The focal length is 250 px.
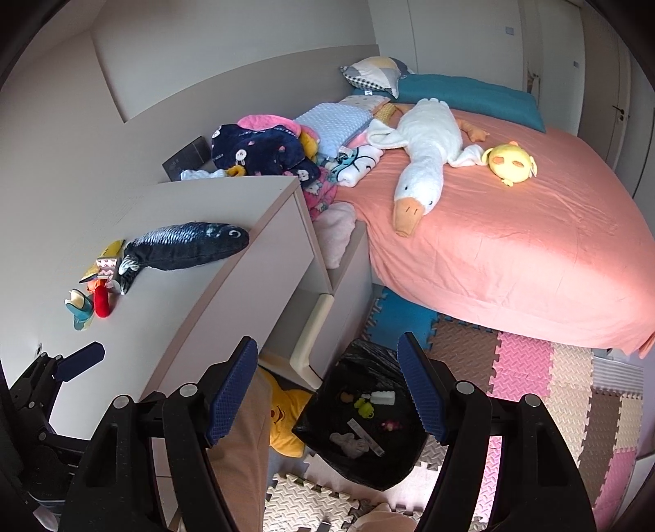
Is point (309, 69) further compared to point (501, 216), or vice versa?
point (309, 69)

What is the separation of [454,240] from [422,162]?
258 millimetres

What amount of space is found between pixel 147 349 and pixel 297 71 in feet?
4.29

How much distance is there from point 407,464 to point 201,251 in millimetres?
719

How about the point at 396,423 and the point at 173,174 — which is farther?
the point at 396,423

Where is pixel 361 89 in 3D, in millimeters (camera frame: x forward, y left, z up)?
(1403, -242, 1310)

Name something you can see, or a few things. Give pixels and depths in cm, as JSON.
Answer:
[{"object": "trash bag", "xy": [369, 467], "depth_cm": 60.9}]

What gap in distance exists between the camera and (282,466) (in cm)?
70.4

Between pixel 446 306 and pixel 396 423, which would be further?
pixel 446 306

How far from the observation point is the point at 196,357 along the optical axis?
26.0cm

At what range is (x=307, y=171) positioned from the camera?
0.64 metres

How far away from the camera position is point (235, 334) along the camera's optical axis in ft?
1.07

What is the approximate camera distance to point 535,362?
71.0 cm

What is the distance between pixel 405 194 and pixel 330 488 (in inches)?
38.49

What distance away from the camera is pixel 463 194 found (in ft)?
2.28

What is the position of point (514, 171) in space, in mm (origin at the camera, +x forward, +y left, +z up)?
(669, -683, 378)

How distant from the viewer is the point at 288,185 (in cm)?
36.4

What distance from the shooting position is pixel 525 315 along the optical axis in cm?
69.3
